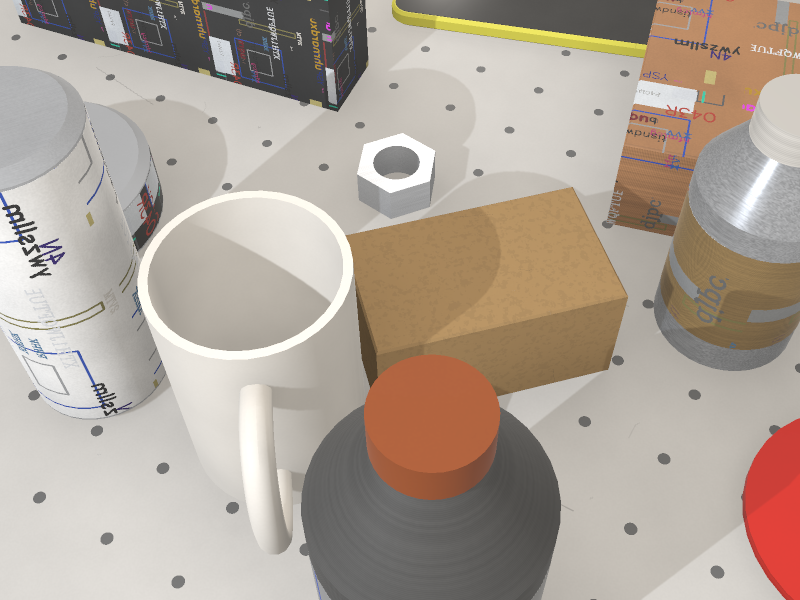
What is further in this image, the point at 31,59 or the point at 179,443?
the point at 31,59

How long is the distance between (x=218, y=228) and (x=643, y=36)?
0.273m

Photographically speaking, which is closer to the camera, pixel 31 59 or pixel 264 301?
pixel 264 301

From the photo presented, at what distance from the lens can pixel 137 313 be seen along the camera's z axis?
0.357 meters

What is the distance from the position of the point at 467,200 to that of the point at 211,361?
19.3cm

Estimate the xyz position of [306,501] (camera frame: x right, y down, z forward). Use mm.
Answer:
(-24, 51, 254)

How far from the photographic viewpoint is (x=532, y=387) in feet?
1.279

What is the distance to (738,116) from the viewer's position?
410mm

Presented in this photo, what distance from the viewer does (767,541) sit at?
0.348 meters

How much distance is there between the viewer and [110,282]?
33.4 centimetres

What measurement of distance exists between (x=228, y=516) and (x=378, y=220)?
0.150m

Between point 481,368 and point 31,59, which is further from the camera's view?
point 31,59

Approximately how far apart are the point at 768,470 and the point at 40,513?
264 millimetres

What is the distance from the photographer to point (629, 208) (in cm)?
42.9

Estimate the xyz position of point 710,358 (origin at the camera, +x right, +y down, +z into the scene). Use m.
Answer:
(0.121, 0.023, 0.391)

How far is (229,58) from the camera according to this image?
0.487 meters

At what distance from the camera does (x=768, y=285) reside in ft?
1.148
